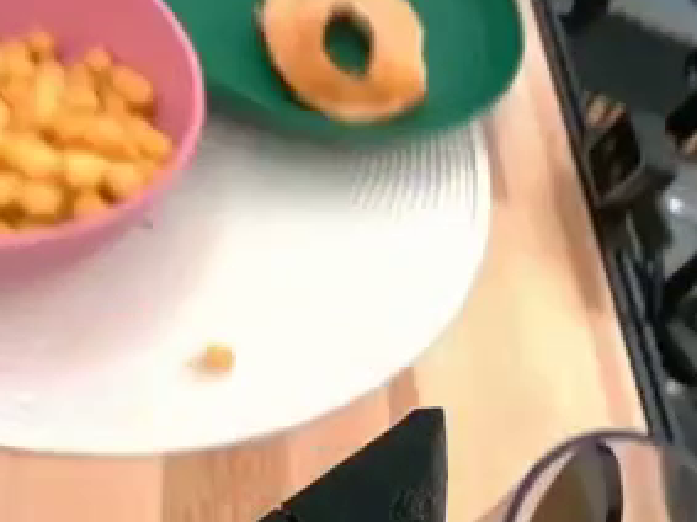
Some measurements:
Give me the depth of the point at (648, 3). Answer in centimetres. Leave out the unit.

247.4

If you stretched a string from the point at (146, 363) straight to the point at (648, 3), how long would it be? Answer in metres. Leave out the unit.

2.541

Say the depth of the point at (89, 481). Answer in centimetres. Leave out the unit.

29.4

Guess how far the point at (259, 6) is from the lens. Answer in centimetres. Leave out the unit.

43.4

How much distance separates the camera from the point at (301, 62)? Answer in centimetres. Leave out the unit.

41.3

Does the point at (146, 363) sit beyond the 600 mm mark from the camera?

No.

